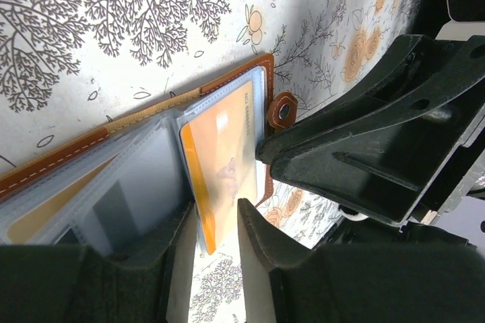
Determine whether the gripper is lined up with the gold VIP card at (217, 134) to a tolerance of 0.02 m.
No
